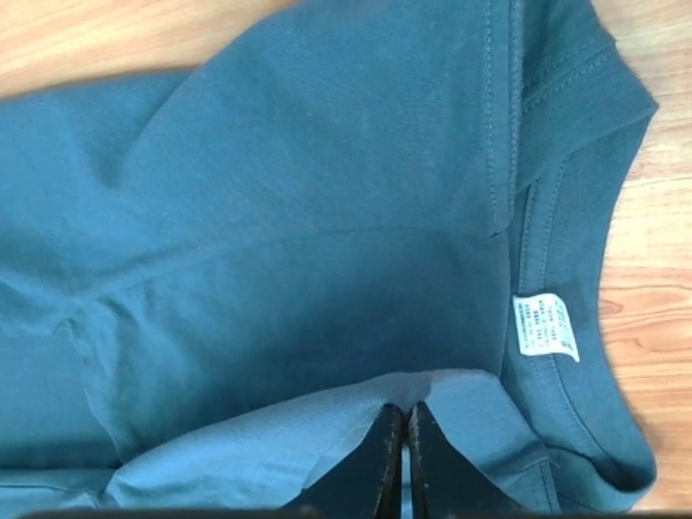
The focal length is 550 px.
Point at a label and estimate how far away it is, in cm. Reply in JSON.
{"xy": [544, 320], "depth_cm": 22.1}
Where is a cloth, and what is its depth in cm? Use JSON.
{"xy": [302, 217], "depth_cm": 21.0}
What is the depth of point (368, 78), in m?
0.175
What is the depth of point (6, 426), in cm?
31.2
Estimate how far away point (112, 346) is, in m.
0.263
